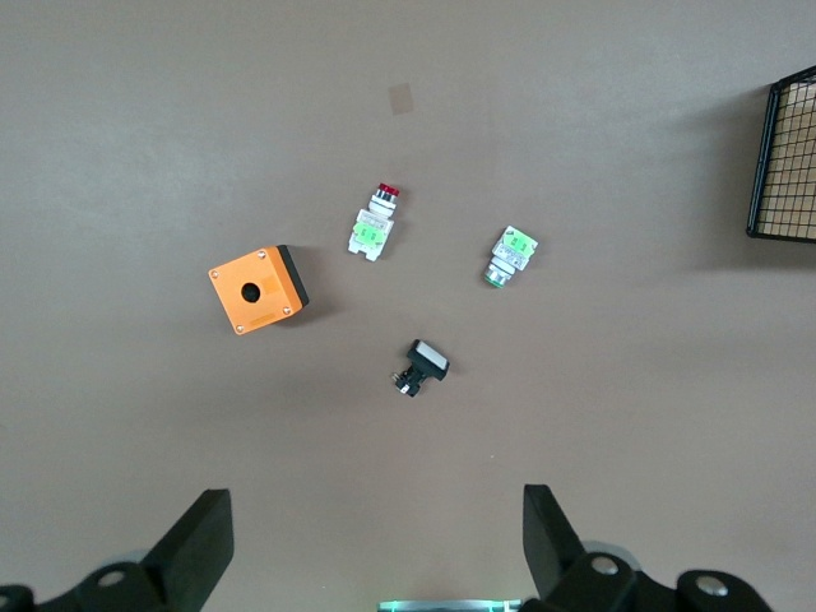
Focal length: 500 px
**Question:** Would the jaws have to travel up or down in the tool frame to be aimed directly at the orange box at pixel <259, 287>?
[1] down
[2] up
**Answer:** [2] up

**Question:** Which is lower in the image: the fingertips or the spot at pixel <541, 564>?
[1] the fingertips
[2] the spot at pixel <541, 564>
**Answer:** [2] the spot at pixel <541, 564>

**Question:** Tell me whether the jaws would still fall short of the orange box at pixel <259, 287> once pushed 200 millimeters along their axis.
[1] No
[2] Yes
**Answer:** [2] Yes

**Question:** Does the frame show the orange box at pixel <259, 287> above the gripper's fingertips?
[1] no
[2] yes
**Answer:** [2] yes

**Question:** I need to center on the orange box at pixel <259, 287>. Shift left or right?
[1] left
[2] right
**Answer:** [1] left

